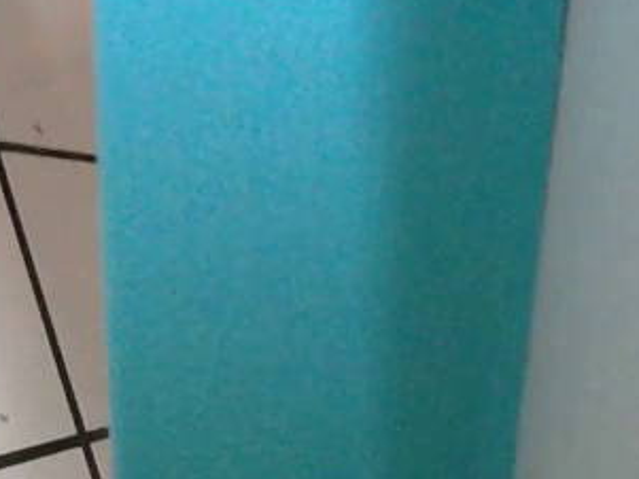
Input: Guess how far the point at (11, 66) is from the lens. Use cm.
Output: 29.5 cm
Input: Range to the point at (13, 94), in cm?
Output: 29.0 cm
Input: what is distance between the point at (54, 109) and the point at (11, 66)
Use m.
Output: 0.020 m
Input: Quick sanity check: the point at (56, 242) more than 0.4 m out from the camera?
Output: no
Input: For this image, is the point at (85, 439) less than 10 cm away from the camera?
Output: no
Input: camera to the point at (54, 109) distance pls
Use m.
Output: 0.305 m
